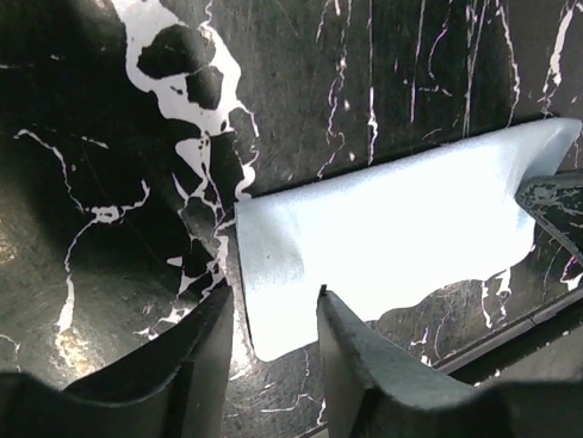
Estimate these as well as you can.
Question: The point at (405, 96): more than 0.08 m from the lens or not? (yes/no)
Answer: Yes.

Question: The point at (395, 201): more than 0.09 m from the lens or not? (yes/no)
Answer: Yes.

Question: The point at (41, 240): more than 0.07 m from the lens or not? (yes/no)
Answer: Yes.

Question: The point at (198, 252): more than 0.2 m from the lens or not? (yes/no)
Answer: No.

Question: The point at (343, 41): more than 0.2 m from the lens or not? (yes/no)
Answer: No.

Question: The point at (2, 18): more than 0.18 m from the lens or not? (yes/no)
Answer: No.

